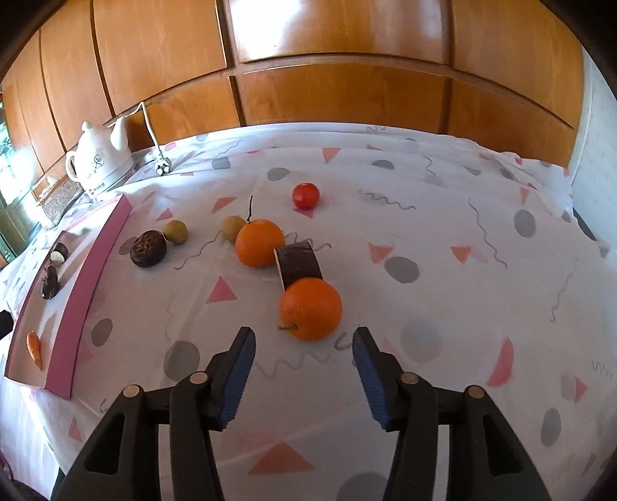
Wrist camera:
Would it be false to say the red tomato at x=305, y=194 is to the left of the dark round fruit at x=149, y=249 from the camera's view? Yes
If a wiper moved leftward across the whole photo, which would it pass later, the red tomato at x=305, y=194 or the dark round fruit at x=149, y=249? The dark round fruit
